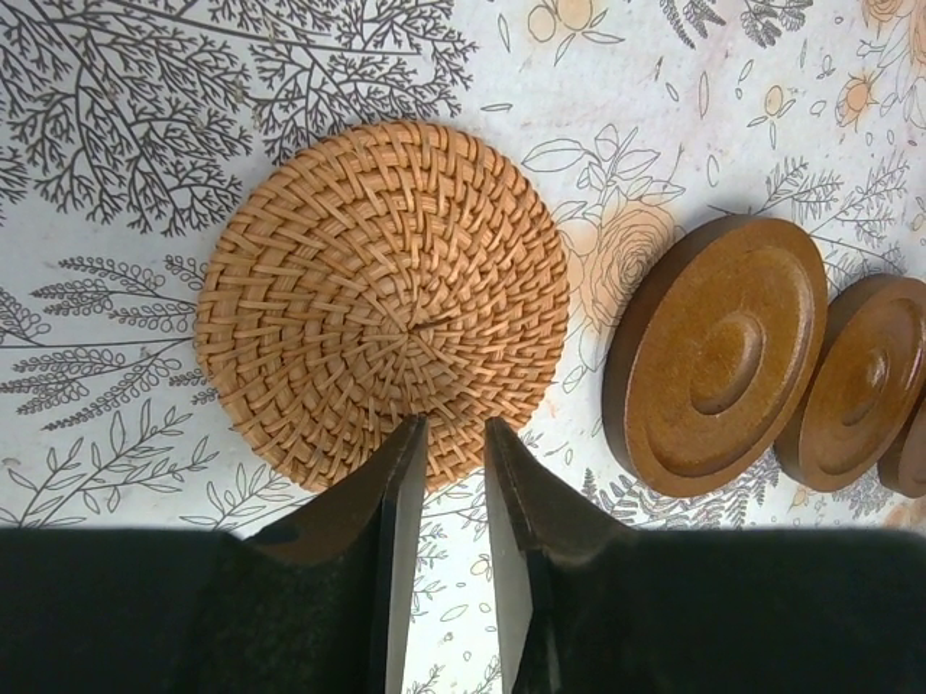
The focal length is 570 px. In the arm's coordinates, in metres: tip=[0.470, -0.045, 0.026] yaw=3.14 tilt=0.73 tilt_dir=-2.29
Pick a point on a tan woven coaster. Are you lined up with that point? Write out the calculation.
Tan woven coaster: pixel (387, 285)
Going straight down, the gripper lands at: (440, 414)
Gap right in the image ≈ -0.013 m
Gap up in the image ≈ 0.038 m
Image right, in the arm's axes = (cos(yaw), sin(yaw)) = (cos(3.14), sin(3.14)) = (-1.000, 0.002)
Image up, in the arm's axes = (-sin(yaw), cos(yaw)) = (-0.002, -1.000)
Move = gap right × image right + gap up × image up = -0.013 × (-1.000, 0.002) + 0.038 × (-0.002, -1.000) = (0.013, -0.038) m
Target = tip + move = (0.470, -0.045) + (0.013, -0.038) = (0.483, -0.083) m
Length of the move = √(0.013² + (-0.038)²) = 0.040 m
Lined up (within 0.02 m)? 0.040 ≥ 0.02, so no
